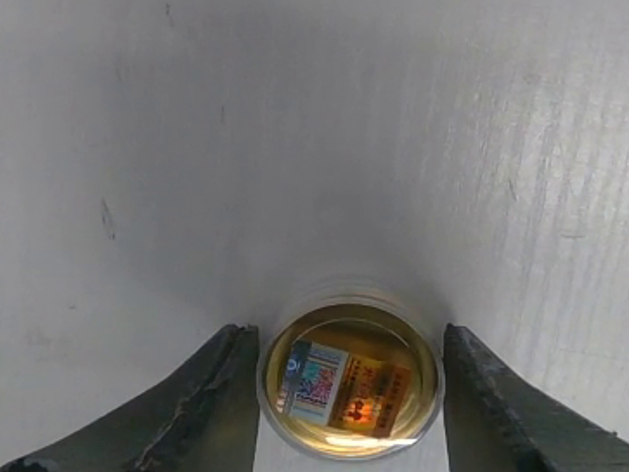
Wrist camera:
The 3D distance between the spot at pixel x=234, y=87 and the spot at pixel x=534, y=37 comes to 6.0cm.
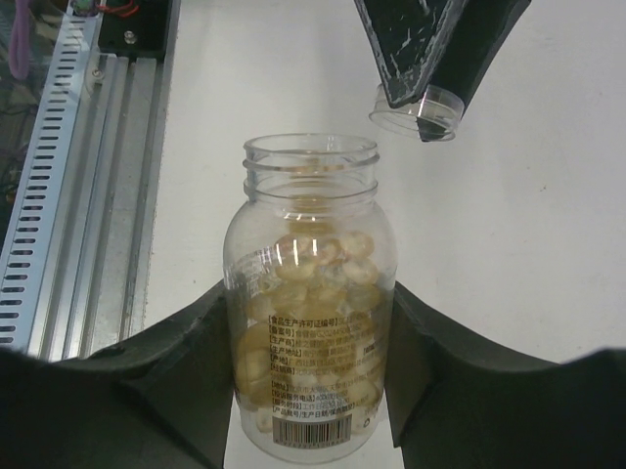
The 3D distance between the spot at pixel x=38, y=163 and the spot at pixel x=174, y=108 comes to 14.0cm.
